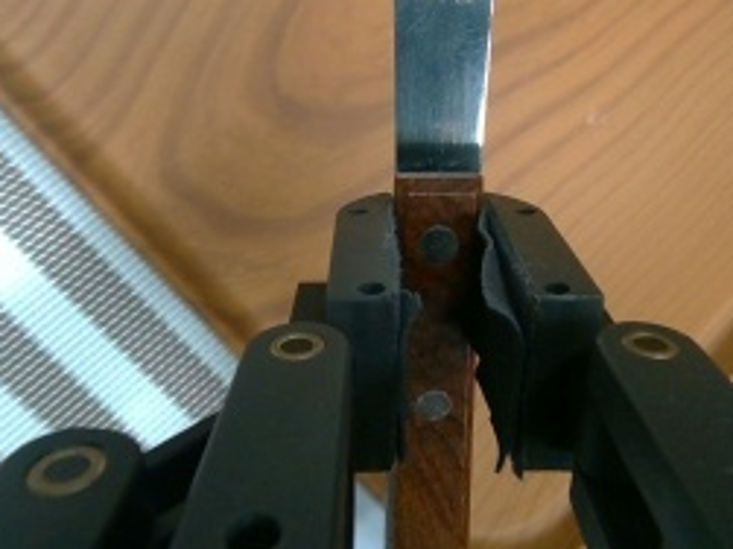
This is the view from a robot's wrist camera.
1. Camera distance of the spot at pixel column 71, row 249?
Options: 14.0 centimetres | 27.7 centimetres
14.0 centimetres
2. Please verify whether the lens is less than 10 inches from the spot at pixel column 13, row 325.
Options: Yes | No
Yes
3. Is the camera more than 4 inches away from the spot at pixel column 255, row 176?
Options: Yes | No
Yes
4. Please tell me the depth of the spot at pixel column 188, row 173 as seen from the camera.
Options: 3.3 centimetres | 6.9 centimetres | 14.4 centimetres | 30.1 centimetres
14.4 centimetres
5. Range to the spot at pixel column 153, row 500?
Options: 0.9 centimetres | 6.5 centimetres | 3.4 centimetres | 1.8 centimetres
6.5 centimetres
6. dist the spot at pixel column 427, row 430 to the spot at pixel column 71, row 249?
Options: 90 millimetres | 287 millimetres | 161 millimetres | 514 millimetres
90 millimetres
